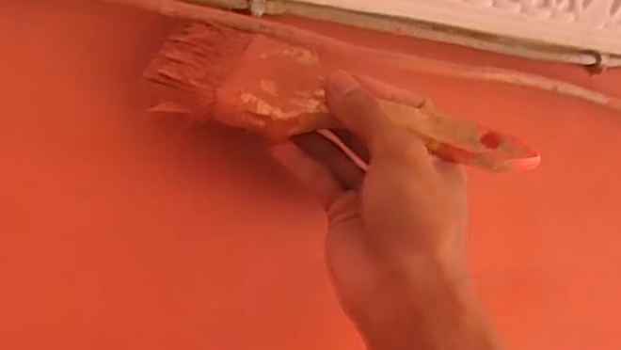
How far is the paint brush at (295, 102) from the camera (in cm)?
33.3
